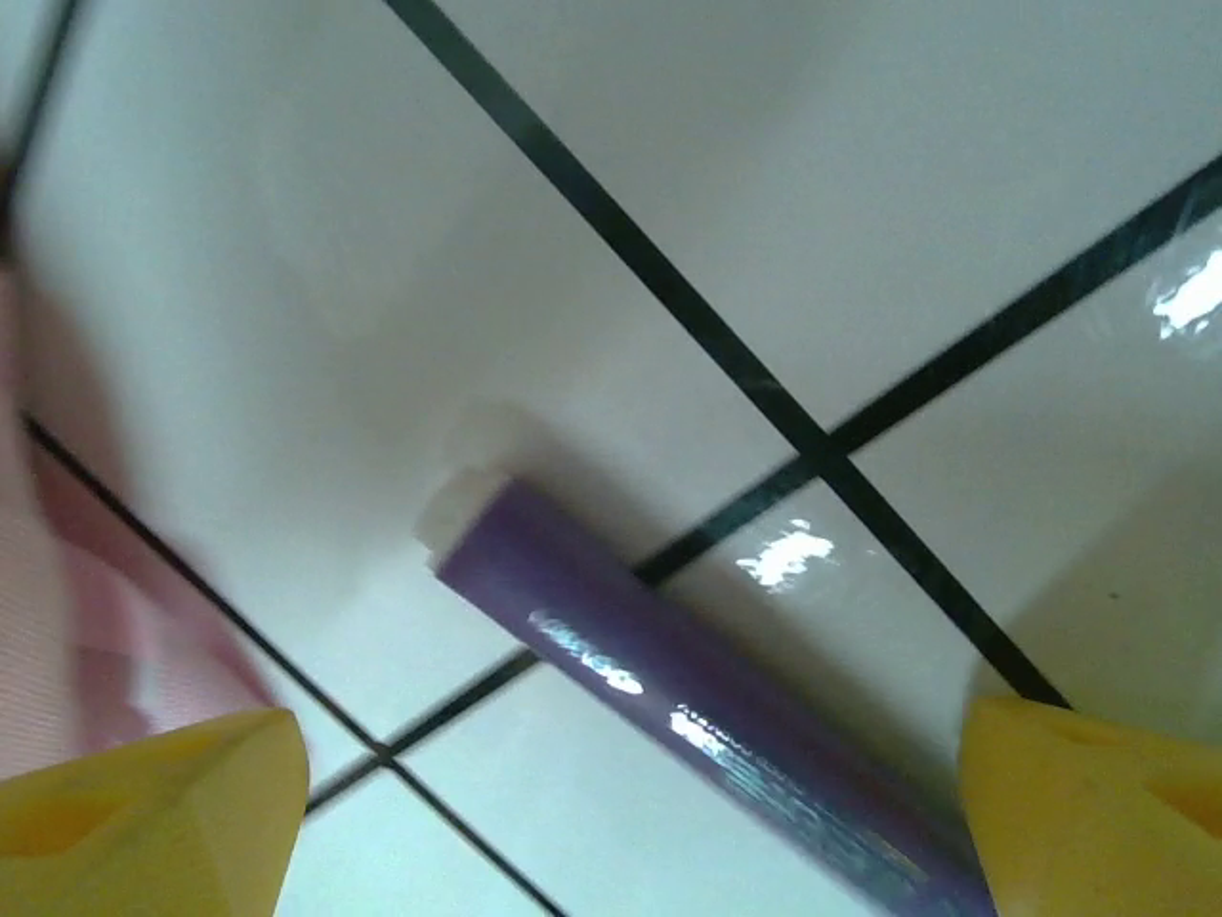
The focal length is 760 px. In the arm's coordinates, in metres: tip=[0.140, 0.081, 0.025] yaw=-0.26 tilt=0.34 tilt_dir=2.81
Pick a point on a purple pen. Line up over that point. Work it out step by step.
Purple pen: at (707, 696)
Spot straight below the gripper: (644, 706)
Error right in the picture ≈ 0.008 m
Error up in the picture ≈ 0.002 m
Picture right, in the arm's axes = (cos(yaw), sin(yaw)) = (cos(-0.26), sin(-0.26)) = (0.966, -0.257)
Picture up, in the arm's axes = (-sin(yaw), cos(yaw)) = (0.257, 0.966)
Move = error right · picture right + error up · picture up = 0.008 · (0.966, -0.257) + 0.002 · (0.257, 0.966) = (0.008, 0.000) m
Target = tip + move = (0.140, 0.081) + (0.008, 0.000) = (0.148, 0.081) m
Length of the move = √(0.008² + 0.000²) = 0.008 m
Lined up already (within 0.02 m)? 0.008 < 0.02, so yes
